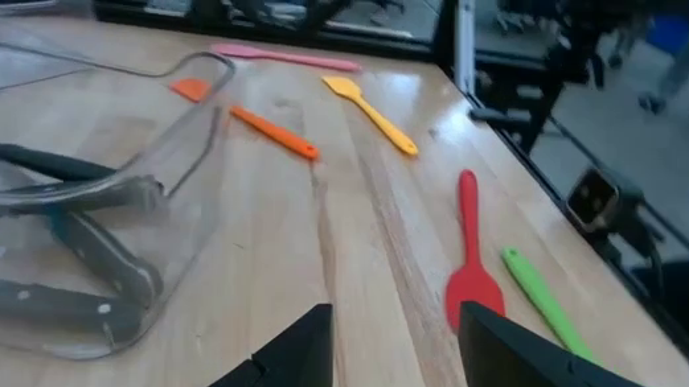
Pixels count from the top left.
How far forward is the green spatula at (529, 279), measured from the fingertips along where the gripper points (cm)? 16.9
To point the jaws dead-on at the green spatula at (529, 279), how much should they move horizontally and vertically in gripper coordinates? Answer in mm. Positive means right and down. (+110, +68)
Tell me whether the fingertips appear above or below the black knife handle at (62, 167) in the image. below
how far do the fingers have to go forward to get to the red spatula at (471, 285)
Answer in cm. 15.4
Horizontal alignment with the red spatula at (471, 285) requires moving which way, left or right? right
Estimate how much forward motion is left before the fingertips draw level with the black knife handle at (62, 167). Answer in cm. 17.0
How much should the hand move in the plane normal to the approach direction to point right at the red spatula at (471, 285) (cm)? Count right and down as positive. (+6.6, +6.5)
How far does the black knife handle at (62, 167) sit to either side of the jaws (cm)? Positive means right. -19.3
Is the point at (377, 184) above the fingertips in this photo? yes
